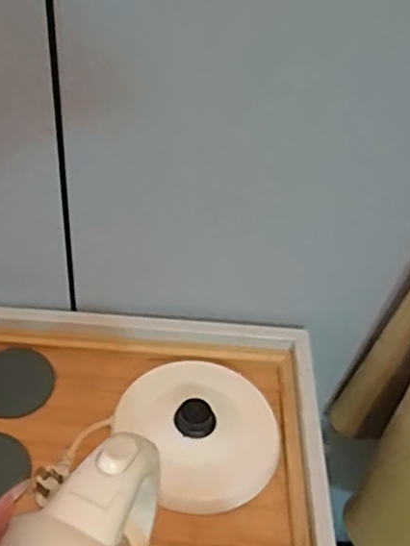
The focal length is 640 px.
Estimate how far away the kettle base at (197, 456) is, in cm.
58.5
